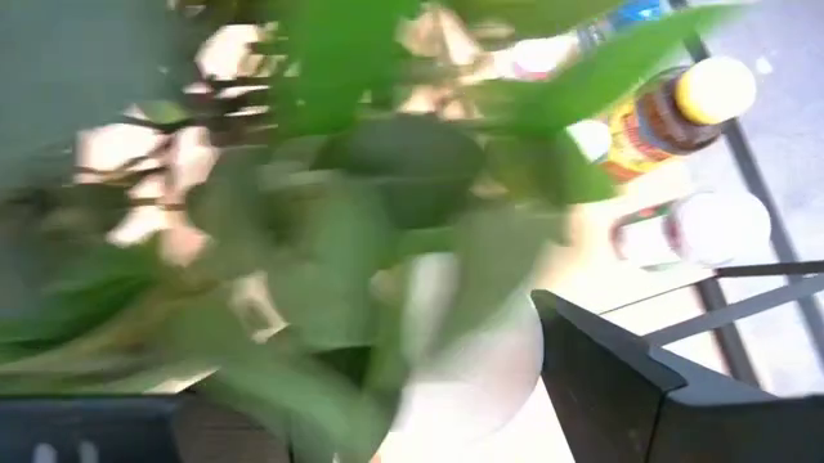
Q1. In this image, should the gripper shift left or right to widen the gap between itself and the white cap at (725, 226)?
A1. left

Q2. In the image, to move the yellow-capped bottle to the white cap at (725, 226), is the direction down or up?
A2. down

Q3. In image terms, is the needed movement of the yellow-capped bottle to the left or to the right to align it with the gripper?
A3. left

